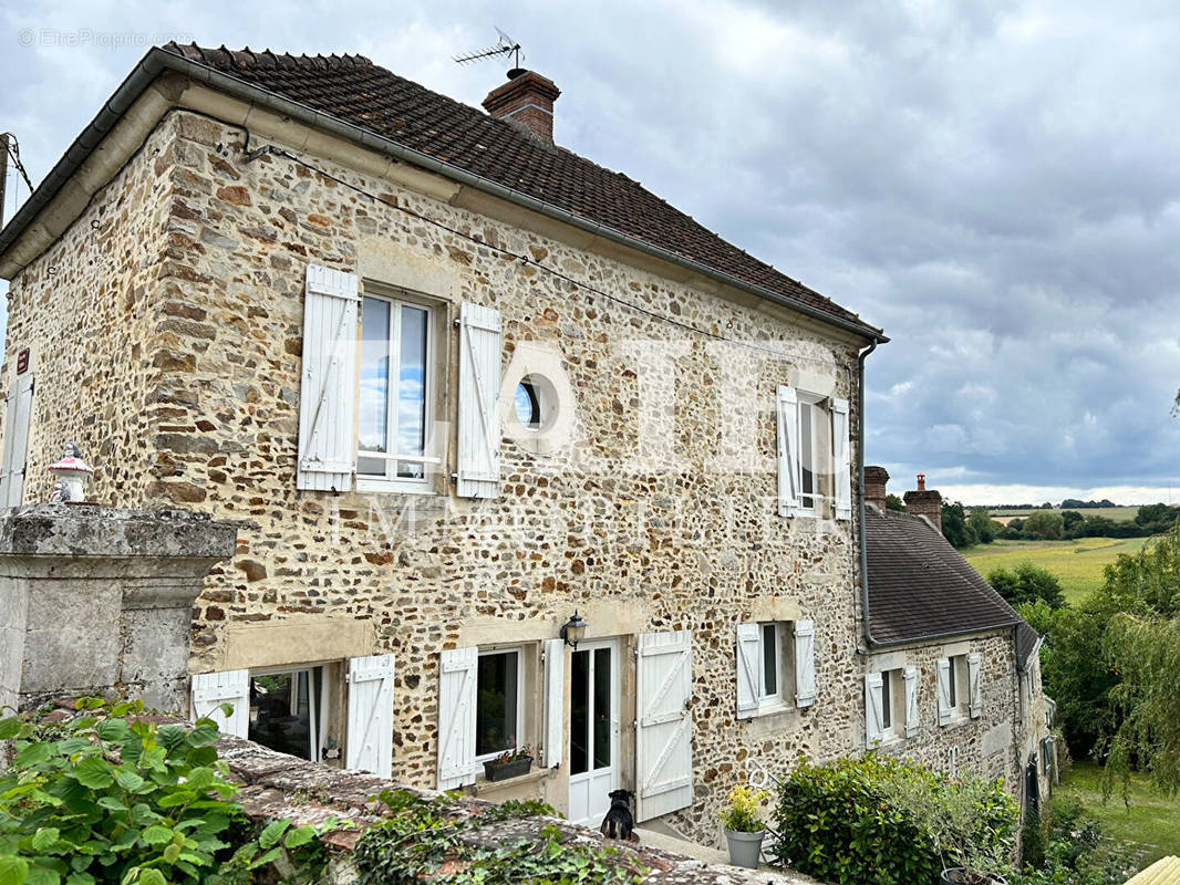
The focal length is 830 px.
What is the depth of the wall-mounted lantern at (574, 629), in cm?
729.7
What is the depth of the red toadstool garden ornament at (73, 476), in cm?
435.9
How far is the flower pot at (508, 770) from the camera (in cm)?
673.4
